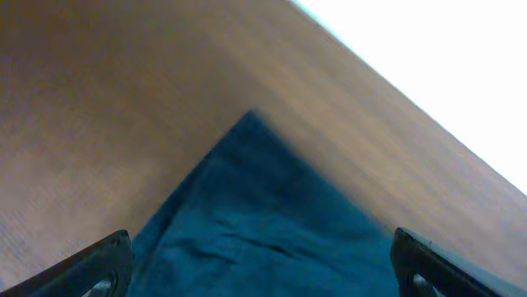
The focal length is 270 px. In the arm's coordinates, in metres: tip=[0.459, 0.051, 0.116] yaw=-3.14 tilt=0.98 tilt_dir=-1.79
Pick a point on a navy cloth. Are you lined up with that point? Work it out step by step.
Navy cloth: pixel (257, 232)
Going straight down, the gripper lands at: (211, 268)
Gap right in the image ~ 0.036 m
Gap up in the image ~ 0.029 m
Image right, in the arm's axes = (cos(yaw), sin(yaw)) = (cos(-3.14), sin(-3.14)) = (-1.000, -0.002)
Image up, in the arm's axes = (-sin(yaw), cos(yaw)) = (0.002, -1.000)
Move = gap right * image right + gap up * image up = 0.036 * (-1.000, -0.002) + 0.029 * (0.002, -1.000) = (-0.036, -0.029) m
Goal = tip + move = (0.459, 0.051) + (-0.036, -0.029) = (0.423, 0.022) m
Distance to move = sqrt((-0.036)**2 + (-0.029)**2) = 0.046 m
Lined up (within 0.02 m)? 0.046 >= 0.02, so no
